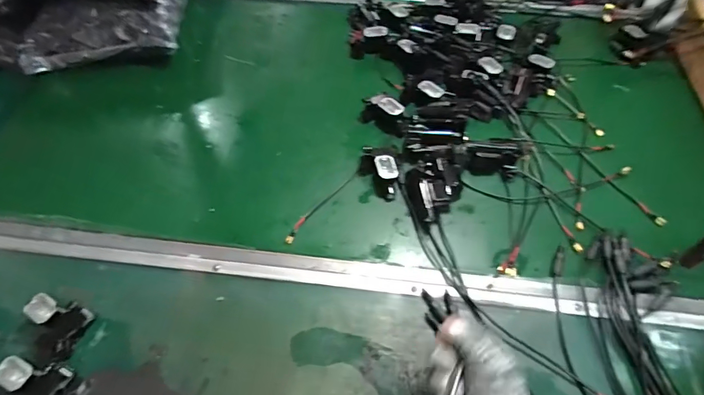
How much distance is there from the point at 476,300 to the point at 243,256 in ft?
0.99

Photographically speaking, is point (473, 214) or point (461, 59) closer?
point (473, 214)

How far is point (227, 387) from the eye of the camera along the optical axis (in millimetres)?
450

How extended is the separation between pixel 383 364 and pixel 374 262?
0.427 ft

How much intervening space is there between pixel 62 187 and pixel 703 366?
102.8 centimetres

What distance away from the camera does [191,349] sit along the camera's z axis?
472mm

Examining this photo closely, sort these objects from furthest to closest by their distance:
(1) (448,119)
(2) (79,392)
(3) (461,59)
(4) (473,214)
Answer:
(3) (461,59) > (1) (448,119) > (4) (473,214) > (2) (79,392)

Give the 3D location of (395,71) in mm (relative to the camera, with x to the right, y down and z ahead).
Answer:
(83, -241, 768)

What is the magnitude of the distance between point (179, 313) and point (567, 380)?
46.1 cm

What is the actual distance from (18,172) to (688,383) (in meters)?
1.06

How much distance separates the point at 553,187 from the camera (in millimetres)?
599

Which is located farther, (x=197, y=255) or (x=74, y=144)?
(x=74, y=144)

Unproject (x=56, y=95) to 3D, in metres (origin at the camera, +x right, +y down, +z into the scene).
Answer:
(-0.570, -0.197, 0.777)

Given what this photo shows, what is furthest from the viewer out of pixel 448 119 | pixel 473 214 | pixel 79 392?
pixel 448 119

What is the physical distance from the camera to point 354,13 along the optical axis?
86.1 cm

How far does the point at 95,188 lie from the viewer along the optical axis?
801 millimetres

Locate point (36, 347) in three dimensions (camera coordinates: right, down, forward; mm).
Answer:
(-370, 177, 473)

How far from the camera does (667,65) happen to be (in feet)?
2.42

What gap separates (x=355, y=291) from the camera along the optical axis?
0.52 m

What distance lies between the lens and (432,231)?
0.56 m

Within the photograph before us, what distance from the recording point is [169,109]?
0.84 m

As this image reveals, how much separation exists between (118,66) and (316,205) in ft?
1.79

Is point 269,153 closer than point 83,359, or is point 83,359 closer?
point 83,359
